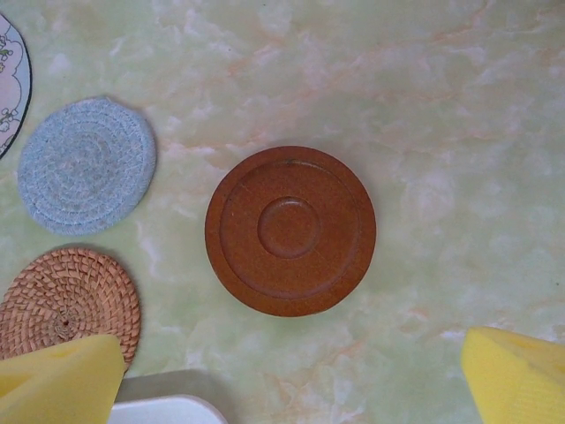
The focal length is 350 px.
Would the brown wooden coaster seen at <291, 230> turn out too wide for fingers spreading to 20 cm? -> No.
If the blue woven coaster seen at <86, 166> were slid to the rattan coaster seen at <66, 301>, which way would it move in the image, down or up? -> down
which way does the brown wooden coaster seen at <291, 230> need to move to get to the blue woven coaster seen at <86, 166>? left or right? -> left
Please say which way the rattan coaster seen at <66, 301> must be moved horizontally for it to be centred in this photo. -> right
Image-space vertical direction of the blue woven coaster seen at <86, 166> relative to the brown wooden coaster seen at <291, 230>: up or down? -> up
